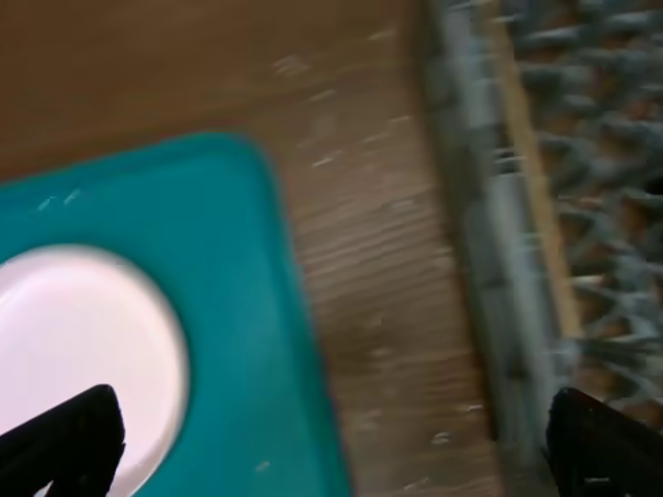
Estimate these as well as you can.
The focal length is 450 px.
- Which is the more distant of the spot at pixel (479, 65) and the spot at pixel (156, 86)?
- the spot at pixel (156, 86)
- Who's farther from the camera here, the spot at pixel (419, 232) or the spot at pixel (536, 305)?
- the spot at pixel (419, 232)
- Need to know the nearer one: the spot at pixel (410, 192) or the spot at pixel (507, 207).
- the spot at pixel (507, 207)
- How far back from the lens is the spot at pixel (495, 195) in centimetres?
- 23.1 cm
